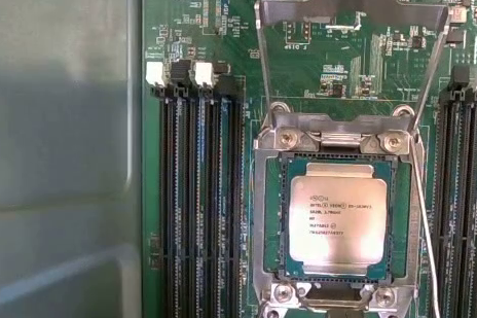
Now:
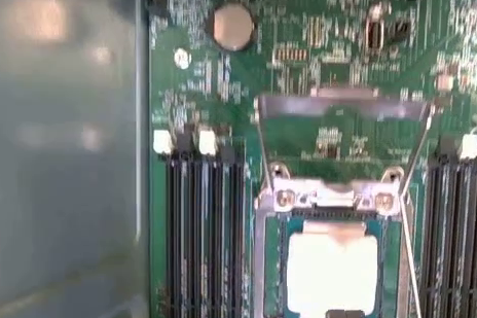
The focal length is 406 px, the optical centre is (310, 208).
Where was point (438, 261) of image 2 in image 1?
[451, 207]
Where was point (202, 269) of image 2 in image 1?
[197, 217]
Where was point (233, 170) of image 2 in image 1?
[232, 109]
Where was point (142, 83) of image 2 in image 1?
[134, 16]
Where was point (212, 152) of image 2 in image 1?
[209, 84]
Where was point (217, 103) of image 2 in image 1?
[215, 38]
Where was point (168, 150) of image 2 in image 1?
[161, 82]
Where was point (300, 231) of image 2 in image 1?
[303, 174]
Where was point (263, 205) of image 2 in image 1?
[264, 145]
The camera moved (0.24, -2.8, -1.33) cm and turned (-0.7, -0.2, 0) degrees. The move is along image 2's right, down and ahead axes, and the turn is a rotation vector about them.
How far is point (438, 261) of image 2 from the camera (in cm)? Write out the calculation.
Same point in image 1: (451, 207)
Lens distortion: small
Without the rotation = (451, 207) rotated by (0.7, 0.2, 0) degrees = (453, 202)
Disparity in y = 202 − 261 = -59 px
Pixels from centre = 202 − 208 = -6 px
Depth = (focal length × move down − pixels from centre × move ahead) / disparity = (406 × (-2.8) − (-6) × (-1.33)) / (-59) = (-1136.8 − 7.98) / (-59) = -1144.78 / (-59) = 19.4 cm
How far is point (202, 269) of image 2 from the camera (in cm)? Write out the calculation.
Same point in image 1: (197, 217)
Lens distortion: small
Without the rotation = (197, 217) rotated by (0.7, 0.2, 0) degrees = (199, 212)
Disparity in y = 212 − 269 = -57 px
Pixels from centre = 212 − 208 = 4 px
Depth = (focal length × move down − pixels from centre × move ahead) / disparity = (406 × (-2.8) − 4 × (-1.33)) / (-57) = (-1136.8 − (-5.32)) / (-57) = -1131.48 / (-57) = 19.9 cm
